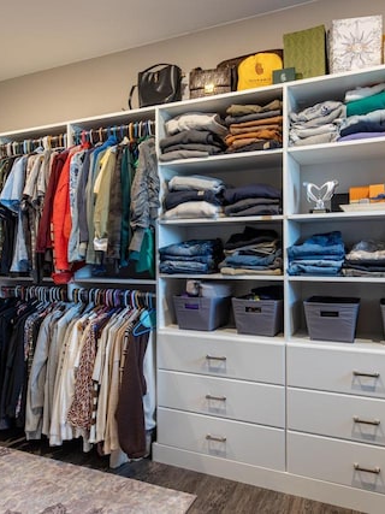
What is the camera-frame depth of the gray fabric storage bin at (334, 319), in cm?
182.9
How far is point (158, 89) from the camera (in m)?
2.275
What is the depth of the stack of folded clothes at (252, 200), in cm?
197.7
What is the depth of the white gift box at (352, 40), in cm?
183.2
